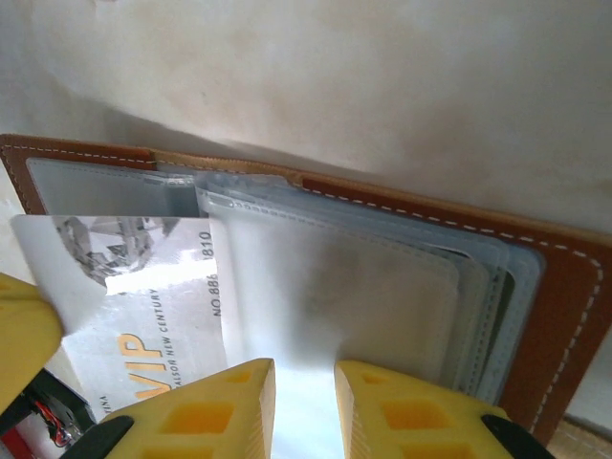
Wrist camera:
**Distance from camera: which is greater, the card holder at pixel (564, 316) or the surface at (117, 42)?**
the surface at (117, 42)

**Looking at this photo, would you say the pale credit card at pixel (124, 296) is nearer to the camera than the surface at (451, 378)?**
no

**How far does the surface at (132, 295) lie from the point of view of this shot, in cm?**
9.8 centimetres

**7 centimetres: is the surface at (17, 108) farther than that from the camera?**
yes

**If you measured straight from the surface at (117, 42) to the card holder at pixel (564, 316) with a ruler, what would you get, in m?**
0.114 metres

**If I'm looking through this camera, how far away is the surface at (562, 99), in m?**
0.052 metres

